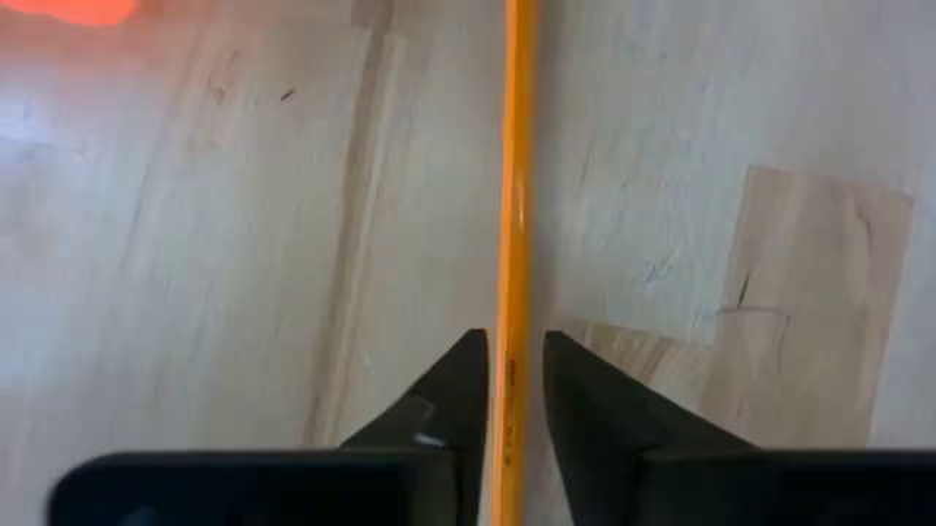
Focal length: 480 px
How far ahead of the fingertips, along the gripper's axis, is the orange pencil at (512,373), in inches?
Still 0.3 in.
